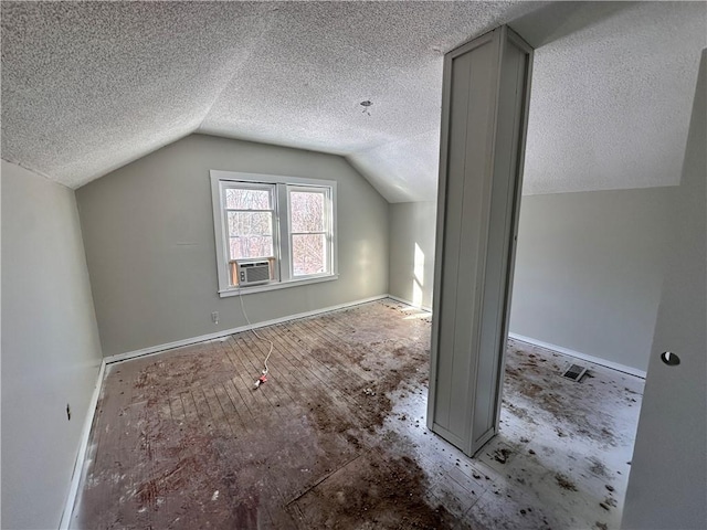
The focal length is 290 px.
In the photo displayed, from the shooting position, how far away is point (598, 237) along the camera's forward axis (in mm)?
2807

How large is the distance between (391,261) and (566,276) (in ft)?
8.76

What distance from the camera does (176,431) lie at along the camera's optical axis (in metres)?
2.06

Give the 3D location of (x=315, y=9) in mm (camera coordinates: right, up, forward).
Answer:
(-169, 1133, 1286)

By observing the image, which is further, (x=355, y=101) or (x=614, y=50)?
(x=355, y=101)

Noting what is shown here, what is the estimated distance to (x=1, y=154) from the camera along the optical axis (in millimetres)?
1228

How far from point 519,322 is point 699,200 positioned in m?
2.85

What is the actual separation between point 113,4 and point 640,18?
2049 mm

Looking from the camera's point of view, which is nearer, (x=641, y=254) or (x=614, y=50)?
(x=614, y=50)

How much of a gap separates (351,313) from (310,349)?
4.42ft

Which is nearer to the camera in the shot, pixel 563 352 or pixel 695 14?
pixel 695 14

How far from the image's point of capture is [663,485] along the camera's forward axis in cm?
108

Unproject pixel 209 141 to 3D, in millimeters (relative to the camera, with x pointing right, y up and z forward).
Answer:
(-1649, 1409, 3322)

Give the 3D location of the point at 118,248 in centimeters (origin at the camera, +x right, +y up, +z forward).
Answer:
(-236, 16, 292)

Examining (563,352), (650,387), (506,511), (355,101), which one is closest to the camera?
(650,387)

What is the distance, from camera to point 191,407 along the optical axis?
229 centimetres

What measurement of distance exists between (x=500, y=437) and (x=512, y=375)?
867 mm

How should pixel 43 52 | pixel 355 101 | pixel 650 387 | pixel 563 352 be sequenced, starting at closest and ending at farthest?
pixel 43 52
pixel 650 387
pixel 355 101
pixel 563 352

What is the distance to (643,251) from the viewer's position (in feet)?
8.44

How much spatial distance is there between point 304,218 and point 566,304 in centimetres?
337

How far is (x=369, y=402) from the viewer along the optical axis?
2357 millimetres

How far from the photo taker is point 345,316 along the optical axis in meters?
4.40

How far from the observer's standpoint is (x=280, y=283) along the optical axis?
405cm
